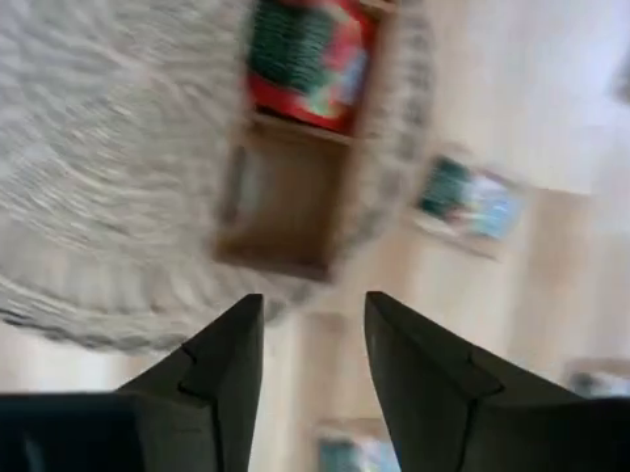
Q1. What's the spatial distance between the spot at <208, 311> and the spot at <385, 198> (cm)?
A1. 15

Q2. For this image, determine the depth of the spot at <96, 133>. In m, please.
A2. 0.26

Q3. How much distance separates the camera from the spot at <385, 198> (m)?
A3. 0.31

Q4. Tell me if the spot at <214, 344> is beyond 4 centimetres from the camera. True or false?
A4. True.

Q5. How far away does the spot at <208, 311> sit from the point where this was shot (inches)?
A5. 11

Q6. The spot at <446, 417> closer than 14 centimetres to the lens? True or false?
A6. True.

